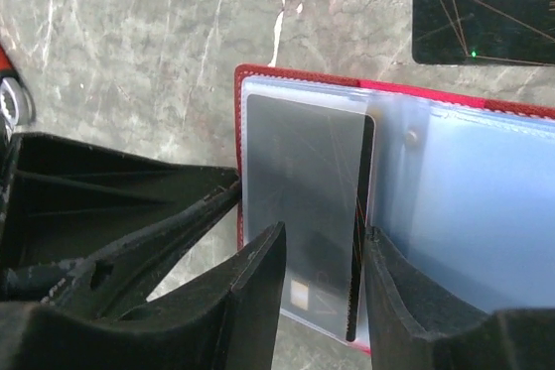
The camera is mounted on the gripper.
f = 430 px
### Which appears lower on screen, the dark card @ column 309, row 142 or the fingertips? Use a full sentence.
In the shot, the fingertips appear lower than the dark card @ column 309, row 142.

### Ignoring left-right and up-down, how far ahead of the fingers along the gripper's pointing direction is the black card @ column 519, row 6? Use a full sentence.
Along the tool axis, the black card @ column 519, row 6 sits beyond the tool tip by 0.023 m.

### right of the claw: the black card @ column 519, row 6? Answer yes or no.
yes

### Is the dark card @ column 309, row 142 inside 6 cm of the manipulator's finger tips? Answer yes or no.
yes

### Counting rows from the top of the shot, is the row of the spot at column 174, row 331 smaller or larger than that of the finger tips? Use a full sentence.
The row number is larger for the spot at column 174, row 331.

